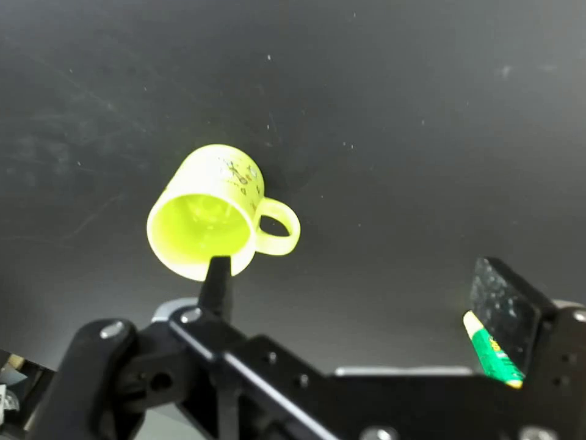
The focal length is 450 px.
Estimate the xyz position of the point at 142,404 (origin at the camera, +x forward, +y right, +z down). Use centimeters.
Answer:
(11.3, -3.8, 4.7)

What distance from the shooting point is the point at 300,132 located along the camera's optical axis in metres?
0.404

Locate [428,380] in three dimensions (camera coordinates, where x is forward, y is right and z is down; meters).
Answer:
(0.096, 0.029, 0.034)

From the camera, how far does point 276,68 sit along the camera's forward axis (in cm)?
37.6

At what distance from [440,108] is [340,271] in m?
0.191

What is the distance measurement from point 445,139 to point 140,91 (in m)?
0.273

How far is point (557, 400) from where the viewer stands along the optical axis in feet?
0.266

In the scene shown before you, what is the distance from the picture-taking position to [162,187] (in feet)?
1.424

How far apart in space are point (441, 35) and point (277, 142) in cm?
15.8

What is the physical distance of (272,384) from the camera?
0.274ft

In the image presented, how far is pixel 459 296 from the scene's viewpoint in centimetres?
49.1

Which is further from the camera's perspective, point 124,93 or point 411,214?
point 411,214

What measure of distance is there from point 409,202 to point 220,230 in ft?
0.604

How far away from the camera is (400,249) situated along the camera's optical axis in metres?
0.464

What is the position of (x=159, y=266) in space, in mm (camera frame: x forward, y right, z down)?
(483, -146, 51)

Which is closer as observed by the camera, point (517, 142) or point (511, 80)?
point (511, 80)

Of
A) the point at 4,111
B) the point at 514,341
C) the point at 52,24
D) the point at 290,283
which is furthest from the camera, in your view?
the point at 290,283

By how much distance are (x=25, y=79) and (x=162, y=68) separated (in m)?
0.124

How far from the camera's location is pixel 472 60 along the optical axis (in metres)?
0.371

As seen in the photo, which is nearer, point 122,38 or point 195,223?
point 122,38

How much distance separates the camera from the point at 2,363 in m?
0.835

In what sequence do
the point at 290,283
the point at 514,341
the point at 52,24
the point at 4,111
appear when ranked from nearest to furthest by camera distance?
the point at 514,341 < the point at 52,24 < the point at 4,111 < the point at 290,283

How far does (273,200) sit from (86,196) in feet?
0.621
